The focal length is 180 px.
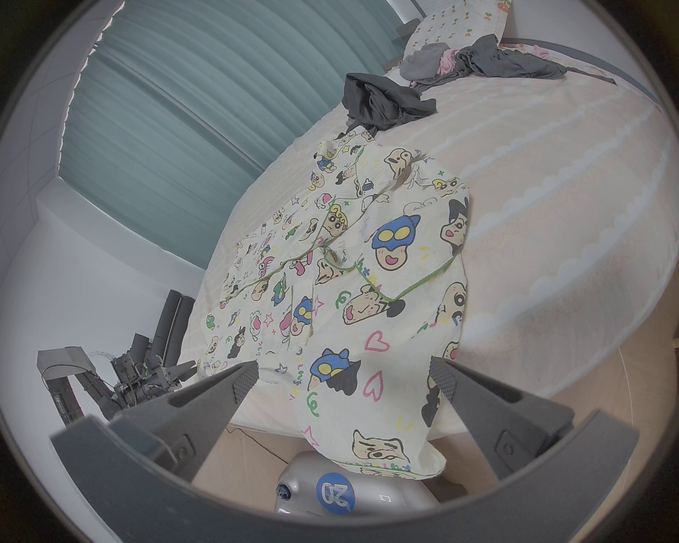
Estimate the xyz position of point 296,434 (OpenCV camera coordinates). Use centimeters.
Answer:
(-5.3, 20.4, 18.0)

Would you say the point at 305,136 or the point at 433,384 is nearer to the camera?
the point at 433,384

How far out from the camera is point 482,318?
110 millimetres

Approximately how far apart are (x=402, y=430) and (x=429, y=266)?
0.405ft

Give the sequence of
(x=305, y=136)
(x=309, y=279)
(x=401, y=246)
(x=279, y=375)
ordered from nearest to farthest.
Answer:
(x=401, y=246), (x=279, y=375), (x=309, y=279), (x=305, y=136)

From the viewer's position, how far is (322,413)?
0.455 feet

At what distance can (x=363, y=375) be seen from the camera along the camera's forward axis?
0.136 m

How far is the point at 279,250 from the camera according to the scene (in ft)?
1.154

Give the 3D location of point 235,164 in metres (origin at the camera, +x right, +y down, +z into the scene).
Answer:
(-0.898, -0.933, 1.319)

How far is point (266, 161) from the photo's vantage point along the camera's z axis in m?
1.370

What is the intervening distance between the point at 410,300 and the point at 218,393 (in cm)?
13.8

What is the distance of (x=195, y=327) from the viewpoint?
0.597m

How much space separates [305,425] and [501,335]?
18.5 cm

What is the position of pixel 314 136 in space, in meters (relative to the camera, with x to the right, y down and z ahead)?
(-0.116, -0.652, 0.753)

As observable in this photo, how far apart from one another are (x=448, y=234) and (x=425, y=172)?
0.398 ft

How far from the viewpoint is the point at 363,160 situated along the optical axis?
9.64 inches

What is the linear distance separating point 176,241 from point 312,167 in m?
2.266

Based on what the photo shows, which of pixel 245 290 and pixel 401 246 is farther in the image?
pixel 245 290

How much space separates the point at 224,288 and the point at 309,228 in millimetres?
354

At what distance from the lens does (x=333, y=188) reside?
0.326 m

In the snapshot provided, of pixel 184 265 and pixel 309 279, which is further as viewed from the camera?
pixel 184 265

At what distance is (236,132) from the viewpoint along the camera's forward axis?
3.672 ft

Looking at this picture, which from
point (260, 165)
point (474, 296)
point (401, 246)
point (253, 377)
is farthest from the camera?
point (260, 165)
